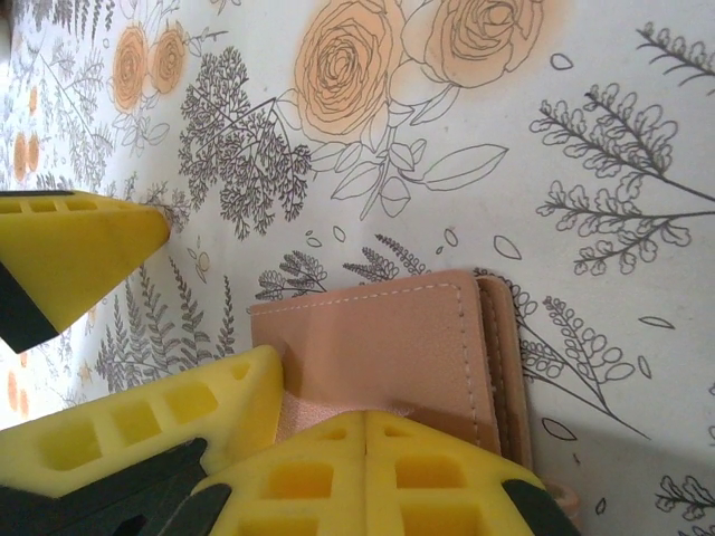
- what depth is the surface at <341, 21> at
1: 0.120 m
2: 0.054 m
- 1
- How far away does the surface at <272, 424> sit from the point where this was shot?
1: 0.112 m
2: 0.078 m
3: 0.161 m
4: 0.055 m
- 1
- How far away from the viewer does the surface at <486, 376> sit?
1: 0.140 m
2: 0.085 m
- 2
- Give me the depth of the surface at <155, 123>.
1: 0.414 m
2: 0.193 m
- 2
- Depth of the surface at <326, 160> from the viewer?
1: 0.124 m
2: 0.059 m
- 1
